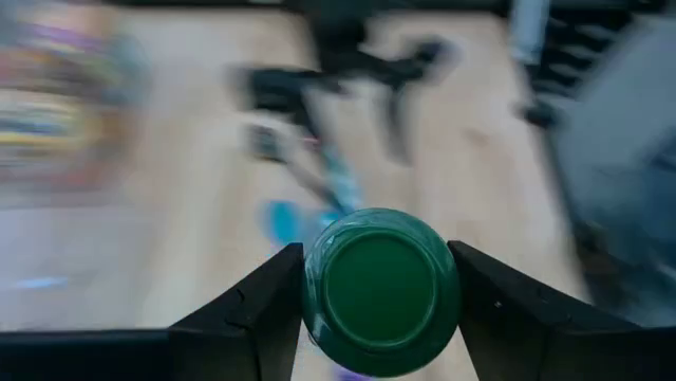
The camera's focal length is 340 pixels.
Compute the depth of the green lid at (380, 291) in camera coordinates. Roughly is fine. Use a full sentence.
The green lid at (380, 291) has a depth from the camera of 9 centimeters.
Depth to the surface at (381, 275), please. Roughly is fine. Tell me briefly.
The surface at (381, 275) sits 9 centimeters from the camera.
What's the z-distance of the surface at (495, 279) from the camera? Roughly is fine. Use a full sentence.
The camera is separated from the surface at (495, 279) by 8 centimeters.
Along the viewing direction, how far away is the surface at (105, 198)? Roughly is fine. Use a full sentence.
The surface at (105, 198) lies at roughly 42 centimeters from the camera.
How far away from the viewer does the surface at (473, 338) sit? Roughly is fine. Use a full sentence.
The camera sees the surface at (473, 338) at a depth of 9 centimeters.
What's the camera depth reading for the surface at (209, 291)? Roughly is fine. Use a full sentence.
From the viewpoint of this photo, the surface at (209, 291) is 37 centimeters away.
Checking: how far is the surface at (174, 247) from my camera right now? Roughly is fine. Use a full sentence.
From where the picture was taken, the surface at (174, 247) is about 39 centimeters away.
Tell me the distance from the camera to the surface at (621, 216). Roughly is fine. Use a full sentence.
In this image, the depth of the surface at (621, 216) is roughly 41 centimeters.
